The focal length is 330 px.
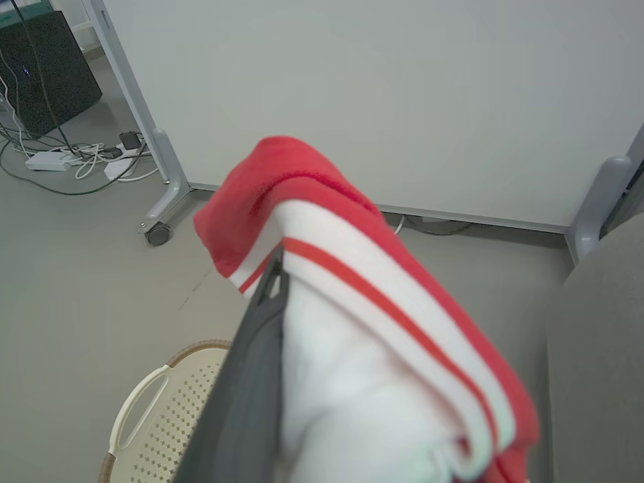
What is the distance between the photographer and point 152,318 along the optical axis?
67.6 cm

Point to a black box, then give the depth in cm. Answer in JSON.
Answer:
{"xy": [49, 66], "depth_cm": 150.6}

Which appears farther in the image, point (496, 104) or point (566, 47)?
point (496, 104)

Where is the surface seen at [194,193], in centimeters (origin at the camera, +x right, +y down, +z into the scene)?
(-40.0, -15.0, 99.8)

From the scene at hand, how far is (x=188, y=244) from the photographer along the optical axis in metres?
0.829

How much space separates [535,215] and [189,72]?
0.767m

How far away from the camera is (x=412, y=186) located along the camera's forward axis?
0.704 meters

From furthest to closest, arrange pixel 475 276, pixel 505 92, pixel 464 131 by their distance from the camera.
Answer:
1. pixel 475 276
2. pixel 464 131
3. pixel 505 92

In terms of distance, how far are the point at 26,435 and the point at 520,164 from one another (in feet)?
3.284

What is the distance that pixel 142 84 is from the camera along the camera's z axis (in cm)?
71.9

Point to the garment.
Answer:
(384, 336)

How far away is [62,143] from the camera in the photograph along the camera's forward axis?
54.76 inches

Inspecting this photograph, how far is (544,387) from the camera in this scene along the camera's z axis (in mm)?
530

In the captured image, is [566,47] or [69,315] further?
[69,315]

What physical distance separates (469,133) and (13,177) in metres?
1.633

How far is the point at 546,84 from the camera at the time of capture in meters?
0.505

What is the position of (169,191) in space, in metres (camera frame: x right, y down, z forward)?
(-0.422, -0.138, 0.873)

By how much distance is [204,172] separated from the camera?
859 millimetres

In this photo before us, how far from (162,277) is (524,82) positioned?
0.811 metres
